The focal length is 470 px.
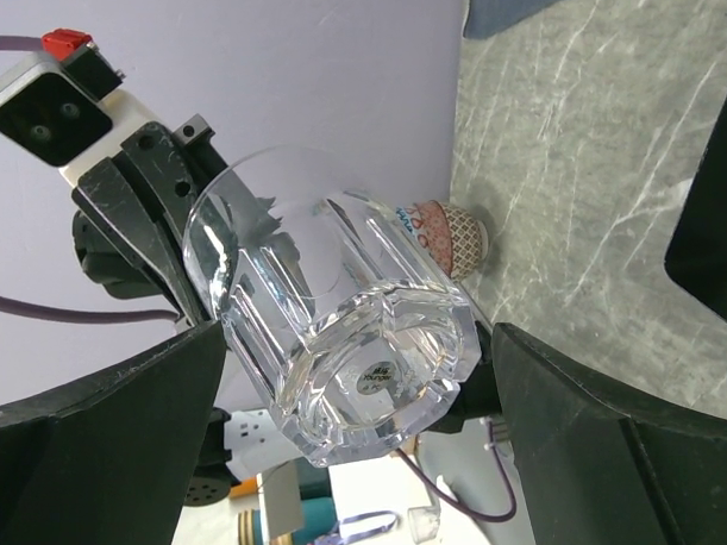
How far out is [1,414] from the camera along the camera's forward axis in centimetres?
7.5

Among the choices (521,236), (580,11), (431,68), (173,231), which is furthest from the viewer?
(431,68)

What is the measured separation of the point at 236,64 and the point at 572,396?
634mm

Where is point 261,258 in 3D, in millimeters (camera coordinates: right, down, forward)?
(-32, -4, 146)

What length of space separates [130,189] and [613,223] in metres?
0.34

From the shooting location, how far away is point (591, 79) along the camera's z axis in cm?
36.6

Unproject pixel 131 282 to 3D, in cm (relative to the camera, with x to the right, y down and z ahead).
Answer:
(-16.3, 0.7, 33.0)

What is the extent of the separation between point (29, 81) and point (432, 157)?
57.6 cm

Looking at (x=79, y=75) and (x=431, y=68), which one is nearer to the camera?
(x=79, y=75)

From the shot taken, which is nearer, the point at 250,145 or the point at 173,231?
the point at 173,231

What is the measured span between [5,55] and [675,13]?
2.165ft

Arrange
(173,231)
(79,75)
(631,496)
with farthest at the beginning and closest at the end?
(79,75) → (173,231) → (631,496)

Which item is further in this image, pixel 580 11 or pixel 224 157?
pixel 224 157

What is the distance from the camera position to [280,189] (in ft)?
0.53

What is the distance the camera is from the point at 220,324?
0.477ft

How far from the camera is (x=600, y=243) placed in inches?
14.93

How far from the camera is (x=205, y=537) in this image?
2820 mm

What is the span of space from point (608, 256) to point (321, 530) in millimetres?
2834

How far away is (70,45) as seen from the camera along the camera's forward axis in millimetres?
233

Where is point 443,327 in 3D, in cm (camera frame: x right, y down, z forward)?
(2.3, 1.6, 13.4)

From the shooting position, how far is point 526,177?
48.0 cm

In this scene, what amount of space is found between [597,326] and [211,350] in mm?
358

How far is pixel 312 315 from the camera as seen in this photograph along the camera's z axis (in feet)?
0.42
